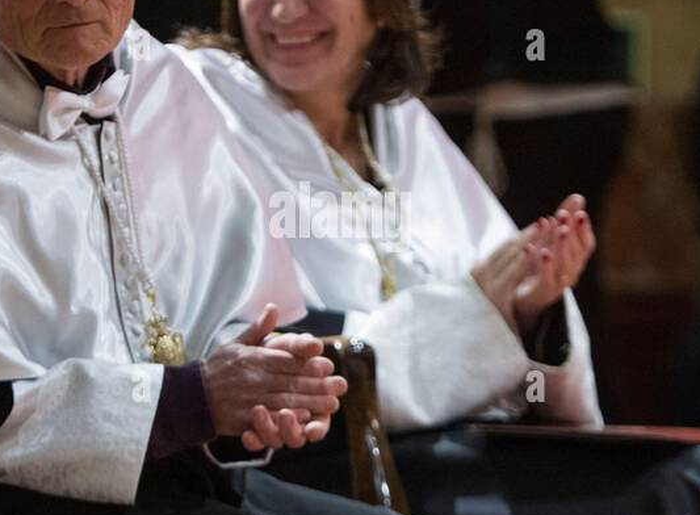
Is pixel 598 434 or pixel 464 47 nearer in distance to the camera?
pixel 598 434

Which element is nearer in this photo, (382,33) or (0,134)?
(0,134)

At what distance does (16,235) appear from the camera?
6.22 metres

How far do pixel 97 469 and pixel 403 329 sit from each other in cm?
138

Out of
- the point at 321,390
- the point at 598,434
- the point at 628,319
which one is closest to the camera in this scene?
the point at 321,390

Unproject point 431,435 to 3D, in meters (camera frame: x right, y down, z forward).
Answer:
(0.12, 0.26, 7.30)

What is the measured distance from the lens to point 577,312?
7375mm

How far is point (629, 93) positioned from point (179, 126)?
12.7 ft

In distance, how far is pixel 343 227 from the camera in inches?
298

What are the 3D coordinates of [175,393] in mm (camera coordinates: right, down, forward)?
(-205, 160, 5960)

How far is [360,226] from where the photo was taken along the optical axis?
7.61 metres

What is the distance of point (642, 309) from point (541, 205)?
257 centimetres

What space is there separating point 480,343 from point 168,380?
53.6 inches

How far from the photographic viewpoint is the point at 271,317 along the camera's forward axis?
5.95 meters

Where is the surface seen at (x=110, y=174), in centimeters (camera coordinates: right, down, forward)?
(-30, -11, 644)

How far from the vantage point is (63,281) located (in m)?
6.25

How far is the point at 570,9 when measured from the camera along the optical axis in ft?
33.3

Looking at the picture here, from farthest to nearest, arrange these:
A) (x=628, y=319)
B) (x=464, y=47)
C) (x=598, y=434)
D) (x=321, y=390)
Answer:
1. (x=628, y=319)
2. (x=464, y=47)
3. (x=598, y=434)
4. (x=321, y=390)

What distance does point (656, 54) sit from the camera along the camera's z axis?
13.8m

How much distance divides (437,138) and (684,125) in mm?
5611

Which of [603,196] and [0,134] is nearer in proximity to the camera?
[0,134]

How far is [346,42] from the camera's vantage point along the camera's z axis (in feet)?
25.0

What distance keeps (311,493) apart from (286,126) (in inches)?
42.3
